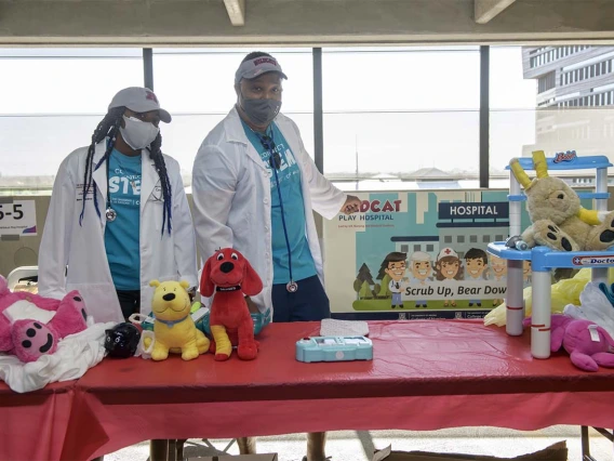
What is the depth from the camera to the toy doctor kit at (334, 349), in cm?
137.9
